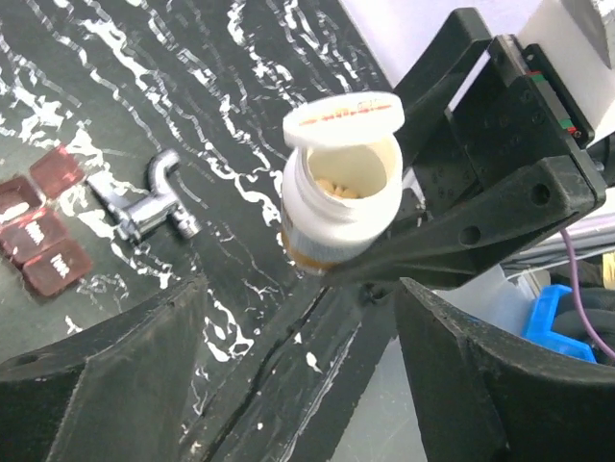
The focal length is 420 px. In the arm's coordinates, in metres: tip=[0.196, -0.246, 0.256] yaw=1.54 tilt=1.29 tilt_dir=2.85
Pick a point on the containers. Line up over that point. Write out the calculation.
Containers: pixel (30, 226)
Spot straight below the gripper: (93, 329)
Error right in the image ≈ -0.059 m
Error up in the image ≈ 0.067 m
Image right, in the arm's axes = (cos(yaw), sin(yaw)) = (cos(1.54), sin(1.54)) = (0.031, 1.000)
Image up, in the arm's axes = (-sin(yaw), cos(yaw)) = (-1.000, 0.031)
Move = error right × image right + error up × image up = -0.059 × (0.031, 1.000) + 0.067 × (-1.000, 0.031) = (-0.069, -0.057) m
Goal = tip + move = (0.196, -0.246) + (-0.069, -0.057) = (0.127, -0.303) m
Length of the move = √((-0.069)² + (-0.057)²) = 0.089 m
Lined up already (within 0.02 m)? 0.089 ≥ 0.02, so no
